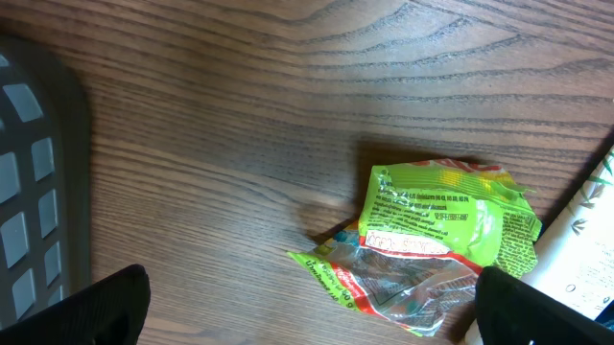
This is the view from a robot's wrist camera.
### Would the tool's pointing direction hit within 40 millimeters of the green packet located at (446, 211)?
no

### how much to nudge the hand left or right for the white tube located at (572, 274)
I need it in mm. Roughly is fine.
right by 173 millimeters

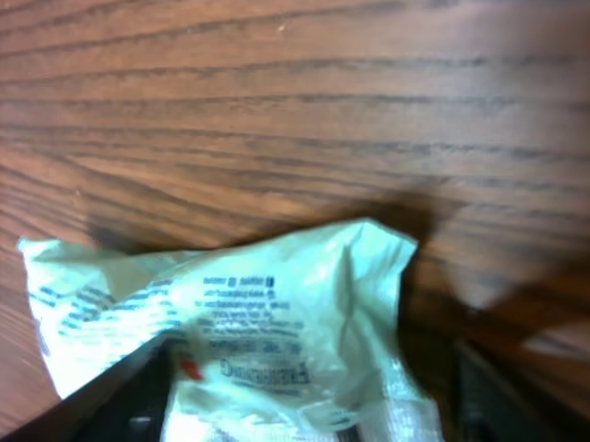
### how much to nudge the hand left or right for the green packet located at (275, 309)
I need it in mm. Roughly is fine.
left by 8 millimeters

